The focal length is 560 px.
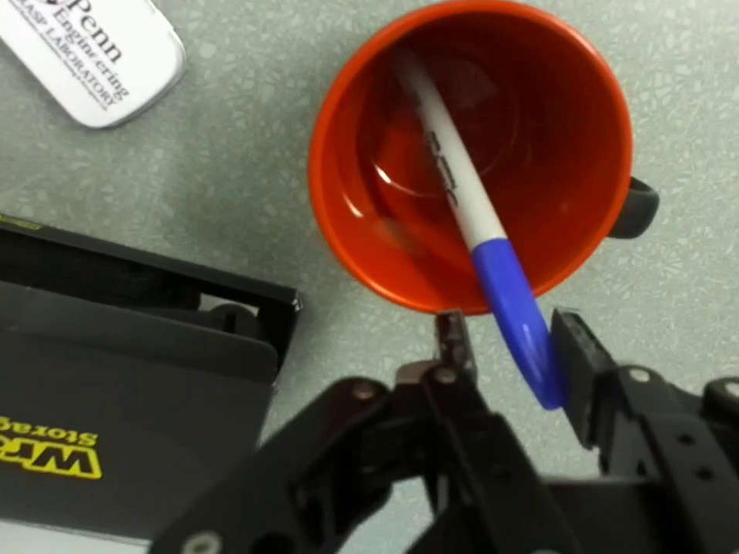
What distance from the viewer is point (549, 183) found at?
19.1cm

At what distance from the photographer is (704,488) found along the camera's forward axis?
81 mm

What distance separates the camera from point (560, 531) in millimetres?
73

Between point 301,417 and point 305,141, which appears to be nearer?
point 301,417

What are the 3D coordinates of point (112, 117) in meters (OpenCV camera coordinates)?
(-0.095, -0.060, 0.217)

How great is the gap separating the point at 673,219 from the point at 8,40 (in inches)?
10.73

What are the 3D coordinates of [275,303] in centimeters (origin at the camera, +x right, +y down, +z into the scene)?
(-4.0, 1.2, 24.9)

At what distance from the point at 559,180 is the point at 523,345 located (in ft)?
0.194

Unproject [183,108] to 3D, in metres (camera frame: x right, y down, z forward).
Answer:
(-0.073, -0.067, 0.229)

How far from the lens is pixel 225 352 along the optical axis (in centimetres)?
21.2

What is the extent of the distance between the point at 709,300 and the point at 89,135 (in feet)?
0.946

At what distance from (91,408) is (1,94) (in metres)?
0.127

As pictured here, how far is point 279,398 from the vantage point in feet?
0.960

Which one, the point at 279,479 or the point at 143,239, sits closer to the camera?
the point at 279,479

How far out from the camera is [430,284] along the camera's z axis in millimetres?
189

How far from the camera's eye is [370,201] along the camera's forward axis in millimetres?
222

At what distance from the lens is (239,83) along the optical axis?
0.225 m

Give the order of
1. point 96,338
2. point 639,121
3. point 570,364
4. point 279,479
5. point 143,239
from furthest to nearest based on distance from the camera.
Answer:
1. point 143,239
2. point 639,121
3. point 96,338
4. point 570,364
5. point 279,479

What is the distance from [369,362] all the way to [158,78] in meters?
0.156

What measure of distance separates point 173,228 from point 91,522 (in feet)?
0.511

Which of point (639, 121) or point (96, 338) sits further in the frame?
point (639, 121)

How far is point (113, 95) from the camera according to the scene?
213 mm

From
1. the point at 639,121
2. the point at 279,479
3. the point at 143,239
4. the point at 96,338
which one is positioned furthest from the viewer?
the point at 143,239
